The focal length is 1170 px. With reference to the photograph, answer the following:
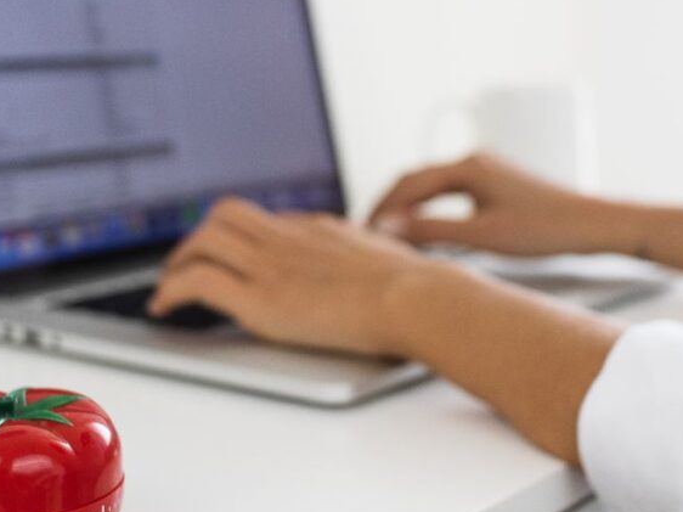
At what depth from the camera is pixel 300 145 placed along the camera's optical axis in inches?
41.2

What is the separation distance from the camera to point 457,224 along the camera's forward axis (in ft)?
3.20

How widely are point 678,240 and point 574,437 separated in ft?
1.27

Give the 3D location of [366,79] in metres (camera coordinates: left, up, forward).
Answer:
(-0.03, 0.20, 1.32)

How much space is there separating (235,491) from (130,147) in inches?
18.1

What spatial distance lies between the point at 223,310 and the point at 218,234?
0.05 m

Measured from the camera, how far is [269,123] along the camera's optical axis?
1017mm

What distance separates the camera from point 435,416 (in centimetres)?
59

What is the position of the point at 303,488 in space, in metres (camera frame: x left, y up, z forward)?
(0.02, -0.10, 0.49)

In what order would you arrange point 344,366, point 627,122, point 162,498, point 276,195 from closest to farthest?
1. point 162,498
2. point 344,366
3. point 276,195
4. point 627,122

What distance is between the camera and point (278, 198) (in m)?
1.02

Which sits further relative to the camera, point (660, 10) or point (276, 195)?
point (660, 10)

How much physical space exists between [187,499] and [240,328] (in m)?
0.25

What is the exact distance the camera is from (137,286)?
0.86 meters

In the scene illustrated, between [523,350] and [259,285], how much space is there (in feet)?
0.61

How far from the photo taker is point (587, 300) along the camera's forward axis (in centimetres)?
80

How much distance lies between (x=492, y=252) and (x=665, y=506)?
47 centimetres

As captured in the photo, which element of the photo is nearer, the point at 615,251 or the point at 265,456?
the point at 265,456

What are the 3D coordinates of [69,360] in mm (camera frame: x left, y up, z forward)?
(160, -62, 697)

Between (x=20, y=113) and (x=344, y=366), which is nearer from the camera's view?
(x=344, y=366)

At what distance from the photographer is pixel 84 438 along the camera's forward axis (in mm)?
404

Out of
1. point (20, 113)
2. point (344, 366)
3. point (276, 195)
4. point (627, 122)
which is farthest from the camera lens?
point (627, 122)

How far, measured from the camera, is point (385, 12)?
4.40 ft
